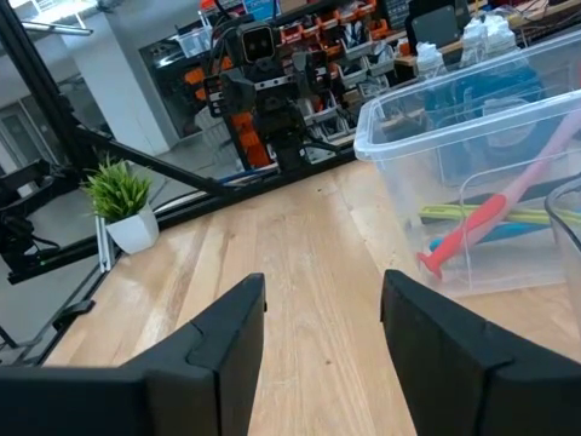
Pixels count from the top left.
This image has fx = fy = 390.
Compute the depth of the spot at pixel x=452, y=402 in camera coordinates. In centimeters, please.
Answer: I'd say 7.0 centimeters.
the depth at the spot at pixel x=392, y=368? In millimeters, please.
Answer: 287 millimeters from the camera.
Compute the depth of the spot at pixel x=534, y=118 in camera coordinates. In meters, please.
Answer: It's roughly 0.233 meters from the lens.
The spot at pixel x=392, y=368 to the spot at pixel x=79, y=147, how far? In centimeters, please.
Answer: Straight line: 65.5 centimeters.
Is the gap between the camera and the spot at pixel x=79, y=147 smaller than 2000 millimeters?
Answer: yes
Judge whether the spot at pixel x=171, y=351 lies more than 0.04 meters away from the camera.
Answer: yes
